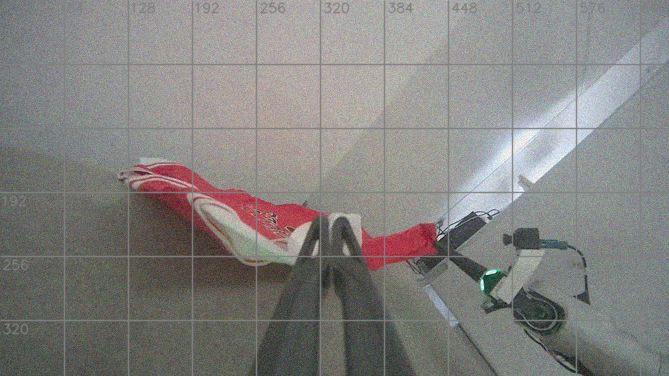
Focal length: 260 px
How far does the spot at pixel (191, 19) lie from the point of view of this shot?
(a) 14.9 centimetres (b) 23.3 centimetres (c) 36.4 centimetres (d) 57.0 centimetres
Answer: c
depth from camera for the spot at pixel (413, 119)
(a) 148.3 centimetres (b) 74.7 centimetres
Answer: b
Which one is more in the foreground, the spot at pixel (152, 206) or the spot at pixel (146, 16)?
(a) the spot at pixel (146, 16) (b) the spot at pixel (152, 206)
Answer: b
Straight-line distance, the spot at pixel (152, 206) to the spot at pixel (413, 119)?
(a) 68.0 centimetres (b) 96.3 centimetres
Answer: a
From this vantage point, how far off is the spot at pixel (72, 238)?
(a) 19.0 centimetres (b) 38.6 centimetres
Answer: a
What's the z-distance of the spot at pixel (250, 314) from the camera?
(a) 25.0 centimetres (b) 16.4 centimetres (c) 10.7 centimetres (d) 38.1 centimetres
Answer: a
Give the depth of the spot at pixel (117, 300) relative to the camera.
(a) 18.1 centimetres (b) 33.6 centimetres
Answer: a
